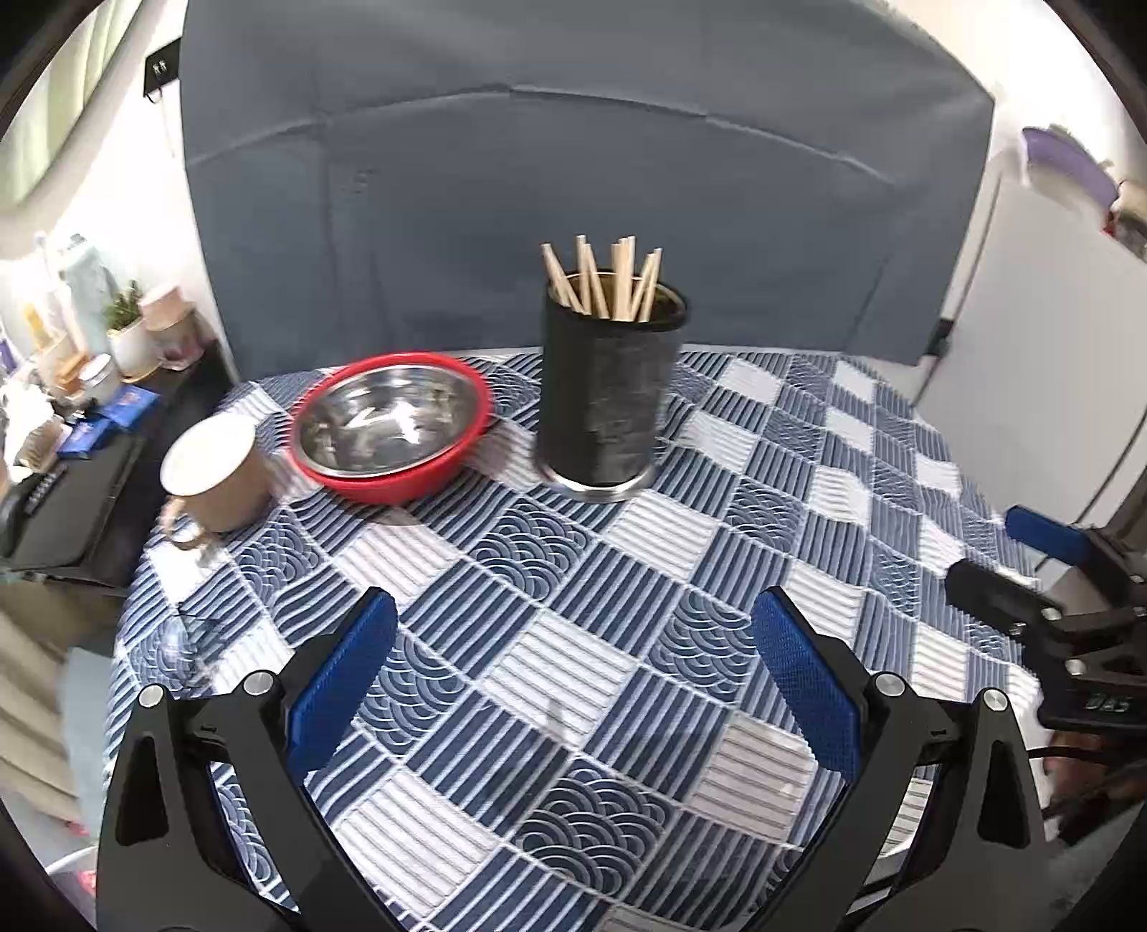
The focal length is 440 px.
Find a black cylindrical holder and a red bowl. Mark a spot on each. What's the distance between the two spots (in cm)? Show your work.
Black cylindrical holder: pixel (607, 373), depth ≈ 29.0 cm
Red bowl: pixel (428, 477), depth ≈ 31.6 cm
Offset in the image plane ≈ 14.8 cm
Depth offset = 31.6 − 29.0 = 2.6 cm
Distance = √(offset in the image plane² + depth offset²) = √(14.8² + 2.6²) = 15.0 cm
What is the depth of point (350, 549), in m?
0.311
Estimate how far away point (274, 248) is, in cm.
36.5
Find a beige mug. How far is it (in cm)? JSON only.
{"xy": [213, 474], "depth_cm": 26.6}
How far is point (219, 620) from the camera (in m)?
0.244
